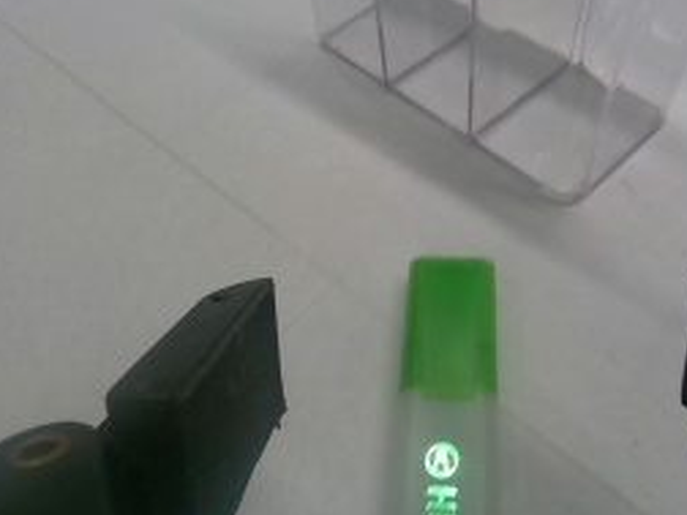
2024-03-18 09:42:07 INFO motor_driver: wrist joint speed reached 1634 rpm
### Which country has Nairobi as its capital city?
Kenya

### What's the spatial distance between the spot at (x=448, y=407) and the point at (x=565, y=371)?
37 mm

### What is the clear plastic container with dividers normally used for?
Sorting and holding small items

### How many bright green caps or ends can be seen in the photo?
One

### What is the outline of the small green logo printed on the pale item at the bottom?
A circle

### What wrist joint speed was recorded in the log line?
1634 rpm

